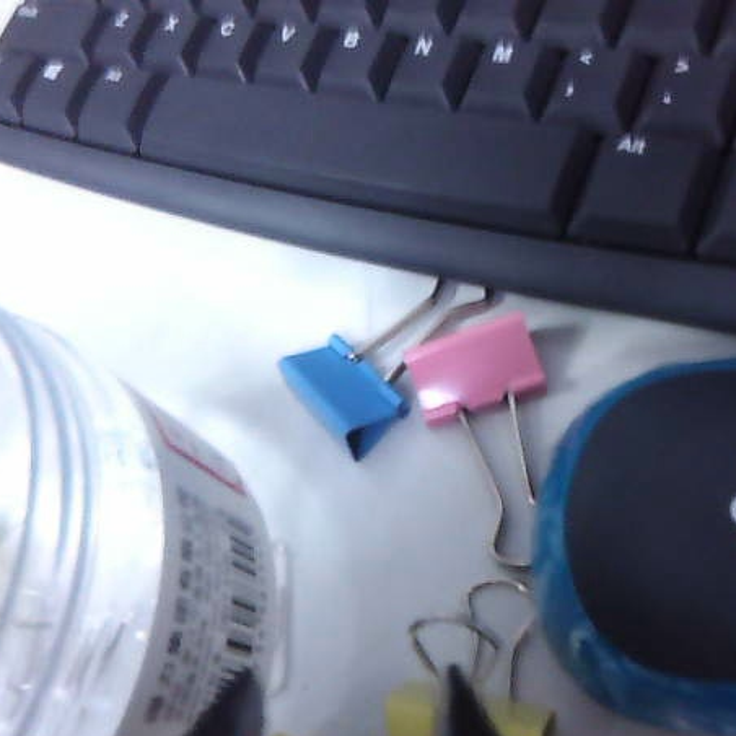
Operator: in the cam frame, jaws up or down toward the black keyboard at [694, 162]
Tell me briefly.
Robot: Up, toward the black keyboard.
Operator: how far are the fingertips from the blue binder clip at [336, 378]? Roughly is fine. Tell me briefly.
Robot: 7 cm, roughly.
Operator: how far do I still have to push forward to be even with the pink clip at [469, 370]
Roughly is fine. Tell me briefly.
Robot: Around 7 cm forward.
Operator: How far forward is the black keyboard, measured from the fingertips along where the gripper points? Roughly is fine. Tell me briefly.
Robot: About 8 cm.
Operator: Should the jaws be shifted right to match up with the black keyboard? (Y/N)
Robot: Y
